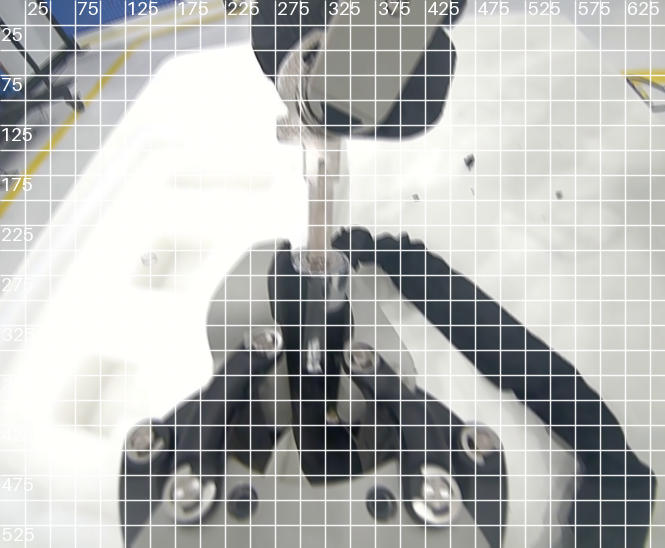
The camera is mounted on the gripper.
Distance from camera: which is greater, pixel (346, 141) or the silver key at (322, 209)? pixel (346, 141)
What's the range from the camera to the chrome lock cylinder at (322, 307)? roughly 0.10 metres
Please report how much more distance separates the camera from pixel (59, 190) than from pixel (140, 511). roughly 1.41 metres
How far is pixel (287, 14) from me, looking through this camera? roughly 0.08 metres
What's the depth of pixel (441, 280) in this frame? roughly 0.21 metres
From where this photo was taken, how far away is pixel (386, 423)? roughly 0.08 metres
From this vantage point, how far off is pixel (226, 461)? roughly 0.07 metres
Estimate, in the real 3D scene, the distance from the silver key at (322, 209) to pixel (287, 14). roughly 0.05 metres
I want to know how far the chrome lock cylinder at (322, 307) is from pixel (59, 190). roughly 1.96 metres
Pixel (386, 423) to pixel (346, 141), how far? roughly 0.30 metres
